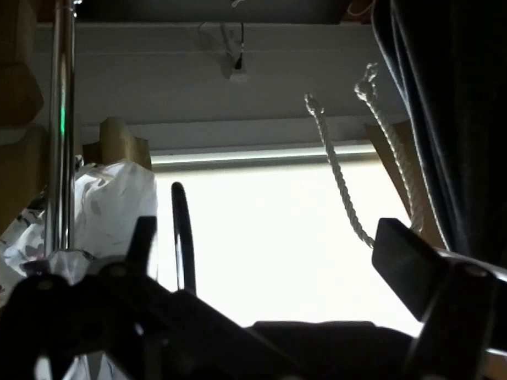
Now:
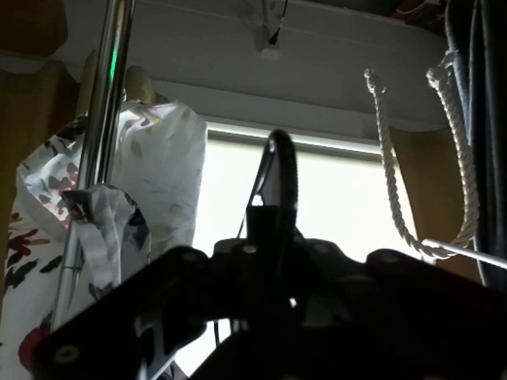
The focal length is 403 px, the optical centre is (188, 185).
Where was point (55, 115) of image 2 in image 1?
[41, 179]
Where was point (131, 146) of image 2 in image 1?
[91, 206]
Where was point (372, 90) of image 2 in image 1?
[313, 112]
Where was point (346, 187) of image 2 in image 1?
[336, 190]
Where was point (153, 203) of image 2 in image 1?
[115, 254]
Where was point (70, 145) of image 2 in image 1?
[40, 214]
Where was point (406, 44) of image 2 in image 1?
[366, 43]
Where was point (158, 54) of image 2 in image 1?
[132, 99]
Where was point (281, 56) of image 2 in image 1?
[250, 78]
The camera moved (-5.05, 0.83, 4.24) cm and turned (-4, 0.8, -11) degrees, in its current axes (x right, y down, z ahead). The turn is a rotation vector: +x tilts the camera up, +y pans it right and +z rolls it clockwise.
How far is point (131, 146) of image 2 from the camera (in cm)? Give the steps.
Match in image 1: (91, 206)
Lens distortion: small
Corrected for the turn = (91, 206) rotated by (4, -0.8, 11) degrees = (85, 159)
Shift in x = 85 − 131 = -46 px
Pixels from centre = 85 − 188 = -103 px
Depth = (focal length × move right − pixels from centre × move ahead) ÷ shift = (403 × (-5.05) − (-103) × 4.24) ÷ (-46) = (-2035.15 − (-436.72)) ÷ (-46) = -1598.43 ÷ (-46) = 34.7 cm
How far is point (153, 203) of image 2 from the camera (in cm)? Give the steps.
Match in image 1: (115, 254)
Lens distortion: small
Corrected for the turn = (115, 254) rotated by (4, -0.8, 11) degrees = (101, 210)
Shift in x = 101 − 153 = -52 px
Pixels from centre = 101 − 188 = -87 px
Depth = (focal length × move right − pixels from centre × move ahead) ÷ shift = (403 × (-5.05) − (-87) × 4.24) ÷ (-52) = (-2035.15 − (-368.88)) ÷ (-52) = -1666.27 ÷ (-52) = 32.0 cm
